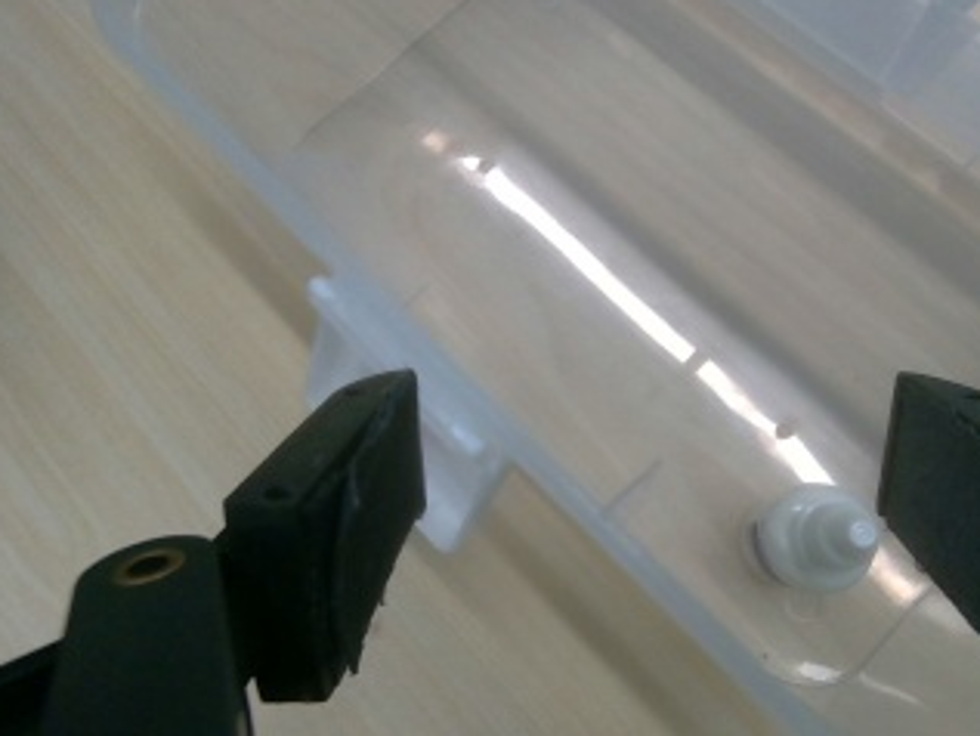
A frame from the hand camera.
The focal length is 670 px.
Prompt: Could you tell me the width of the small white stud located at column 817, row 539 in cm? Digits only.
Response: 4.3

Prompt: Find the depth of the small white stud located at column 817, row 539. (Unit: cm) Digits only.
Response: 23.9

